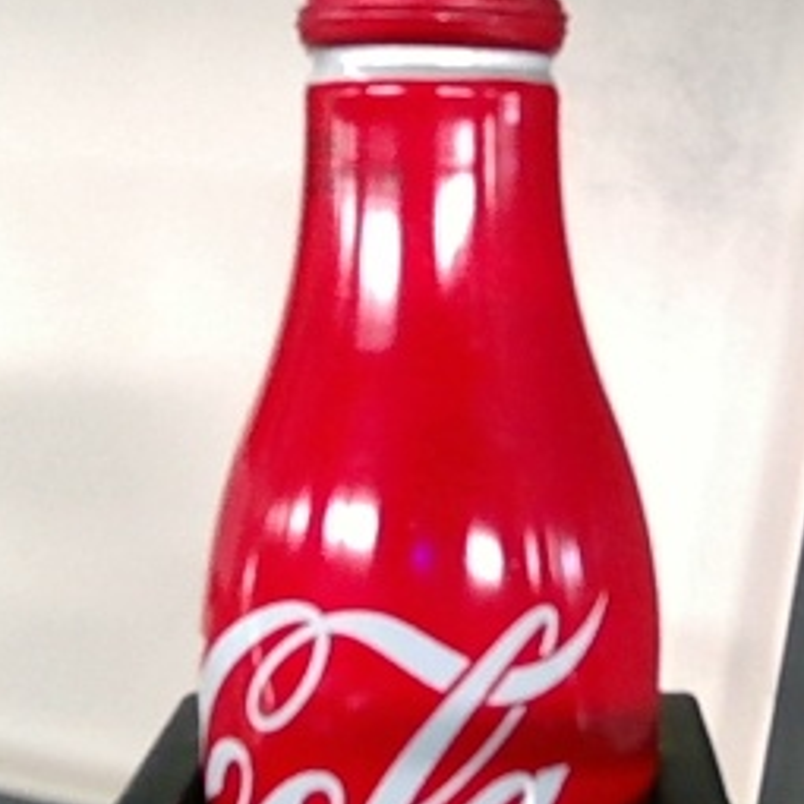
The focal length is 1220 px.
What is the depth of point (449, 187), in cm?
11.5
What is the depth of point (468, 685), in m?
0.112
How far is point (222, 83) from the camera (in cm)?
31.4
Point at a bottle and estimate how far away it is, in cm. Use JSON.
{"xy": [433, 641], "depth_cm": 11.1}
